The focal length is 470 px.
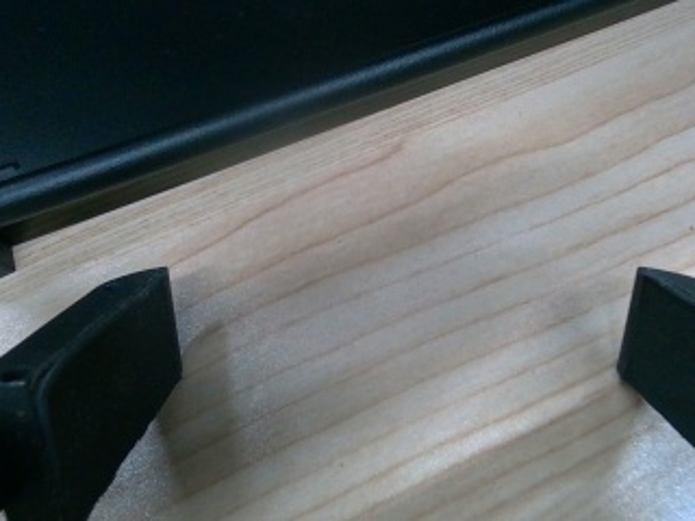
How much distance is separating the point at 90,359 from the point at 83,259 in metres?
0.060

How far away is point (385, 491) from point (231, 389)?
0.127ft

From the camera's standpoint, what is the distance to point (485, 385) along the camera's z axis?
102 mm

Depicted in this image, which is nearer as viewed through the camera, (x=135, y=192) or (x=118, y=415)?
(x=118, y=415)

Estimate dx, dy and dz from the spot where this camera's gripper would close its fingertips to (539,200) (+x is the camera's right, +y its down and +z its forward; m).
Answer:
(0.038, -0.023, 0.005)

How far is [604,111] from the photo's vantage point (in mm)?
129

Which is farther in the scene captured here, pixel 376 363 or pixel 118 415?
pixel 376 363

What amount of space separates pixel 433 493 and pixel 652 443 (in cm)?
4.7

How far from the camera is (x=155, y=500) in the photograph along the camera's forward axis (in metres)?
0.090

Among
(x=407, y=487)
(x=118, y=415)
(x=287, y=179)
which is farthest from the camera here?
(x=287, y=179)

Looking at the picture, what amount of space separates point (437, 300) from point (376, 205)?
28 mm

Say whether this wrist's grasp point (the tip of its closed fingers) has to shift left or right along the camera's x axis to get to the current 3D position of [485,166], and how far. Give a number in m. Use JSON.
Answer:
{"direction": "right", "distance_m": 0.025}

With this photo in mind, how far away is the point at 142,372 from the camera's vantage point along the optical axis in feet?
0.252

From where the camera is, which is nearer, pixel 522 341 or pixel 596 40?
pixel 522 341

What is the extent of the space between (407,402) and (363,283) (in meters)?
0.029

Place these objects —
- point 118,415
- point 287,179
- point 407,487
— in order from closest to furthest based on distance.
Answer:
point 118,415 → point 407,487 → point 287,179

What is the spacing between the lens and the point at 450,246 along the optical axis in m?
0.114

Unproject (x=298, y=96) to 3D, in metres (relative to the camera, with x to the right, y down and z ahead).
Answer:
(-0.011, -0.037, 0.105)

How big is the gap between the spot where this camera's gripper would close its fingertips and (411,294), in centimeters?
0.5

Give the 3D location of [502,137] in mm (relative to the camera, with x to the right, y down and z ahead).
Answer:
(42, -33, 126)

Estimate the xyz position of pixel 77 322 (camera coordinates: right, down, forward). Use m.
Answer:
(-0.039, 0.009, 0.067)

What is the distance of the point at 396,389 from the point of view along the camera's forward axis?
0.102m

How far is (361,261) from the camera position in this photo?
113 mm

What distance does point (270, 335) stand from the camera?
10.7cm

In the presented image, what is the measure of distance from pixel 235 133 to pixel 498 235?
0.218ft

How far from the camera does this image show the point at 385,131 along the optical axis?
12.9cm

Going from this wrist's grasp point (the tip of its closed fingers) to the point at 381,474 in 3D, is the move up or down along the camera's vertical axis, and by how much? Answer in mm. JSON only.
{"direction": "down", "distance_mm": 36}
